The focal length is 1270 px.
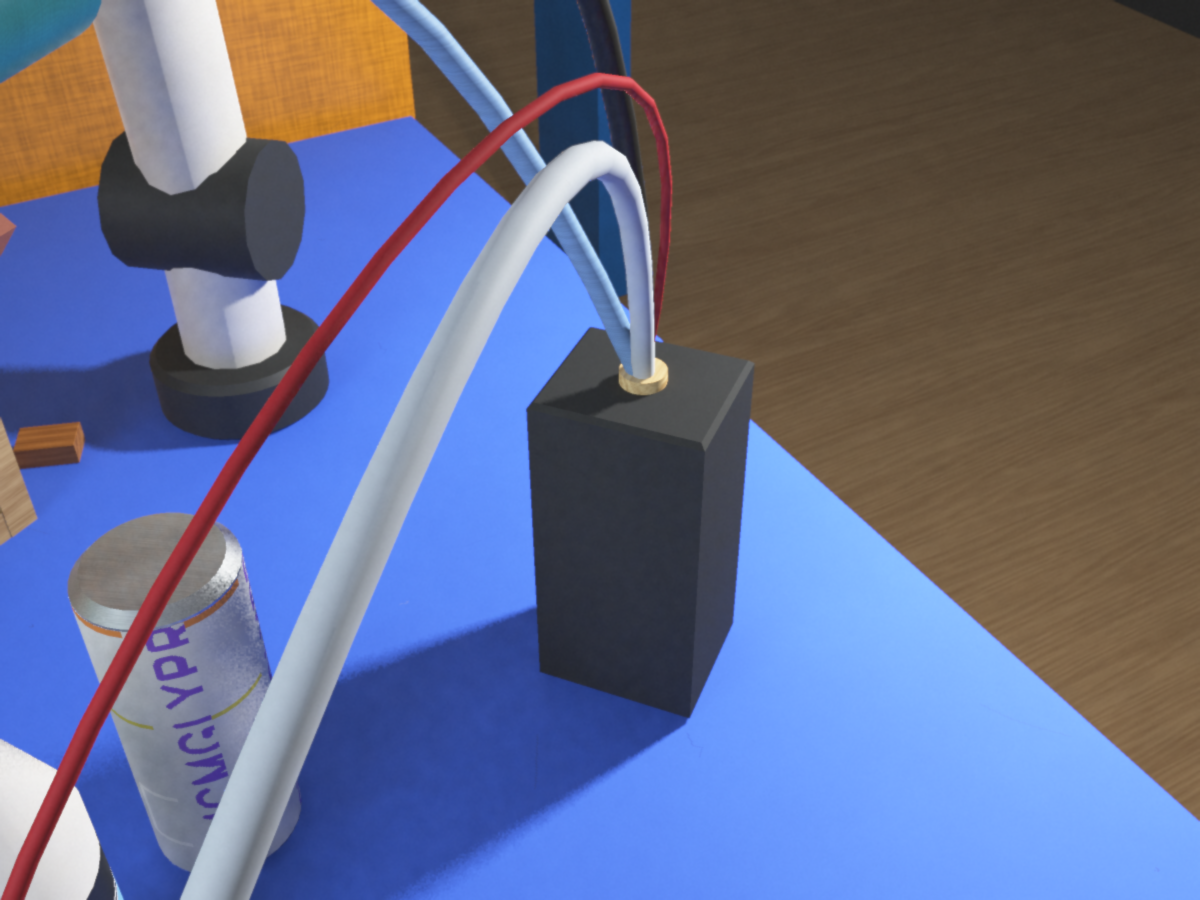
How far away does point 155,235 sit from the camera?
0.60 metres

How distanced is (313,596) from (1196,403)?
70.79 inches

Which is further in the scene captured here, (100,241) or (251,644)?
(100,241)

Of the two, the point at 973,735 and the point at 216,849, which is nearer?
the point at 216,849

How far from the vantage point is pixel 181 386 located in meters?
0.65

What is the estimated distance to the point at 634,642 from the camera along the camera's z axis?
1.641 ft

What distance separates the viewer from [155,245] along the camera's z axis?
23.94 inches

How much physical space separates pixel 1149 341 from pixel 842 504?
4.730 ft

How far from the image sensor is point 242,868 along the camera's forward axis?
0.16 m

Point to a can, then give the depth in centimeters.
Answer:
[179, 671], 39.2 centimeters

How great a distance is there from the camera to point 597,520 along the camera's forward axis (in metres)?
0.47

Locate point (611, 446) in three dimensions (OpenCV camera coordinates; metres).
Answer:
(0.004, -0.001, 0.445)

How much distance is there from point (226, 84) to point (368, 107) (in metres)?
0.43

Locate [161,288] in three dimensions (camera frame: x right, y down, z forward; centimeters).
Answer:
(-27.3, -10.1, 79.0)

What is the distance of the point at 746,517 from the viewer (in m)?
0.61

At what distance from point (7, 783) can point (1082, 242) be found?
6.808 feet

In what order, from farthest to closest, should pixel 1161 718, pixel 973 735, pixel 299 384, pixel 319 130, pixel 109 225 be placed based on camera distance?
pixel 1161 718 → pixel 319 130 → pixel 109 225 → pixel 973 735 → pixel 299 384

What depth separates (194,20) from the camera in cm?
55.0
